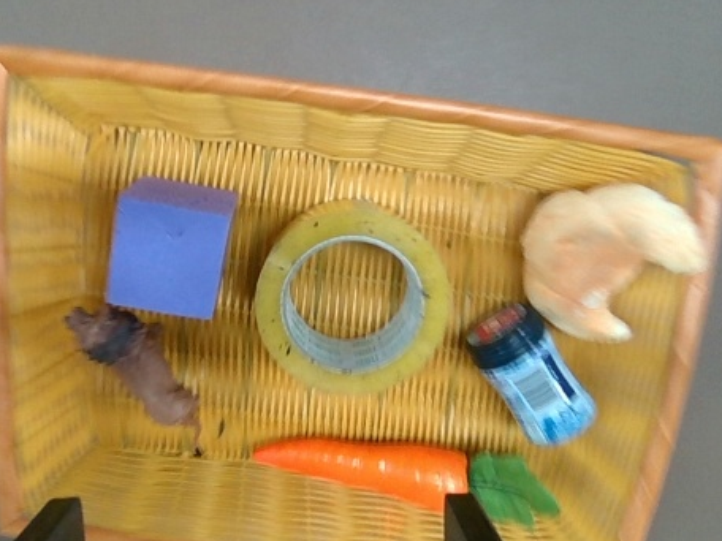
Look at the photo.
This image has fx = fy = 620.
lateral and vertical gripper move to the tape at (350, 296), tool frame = Right: 4.2 centimeters and up: 2.2 centimeters
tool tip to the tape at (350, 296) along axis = 24.0 centimeters
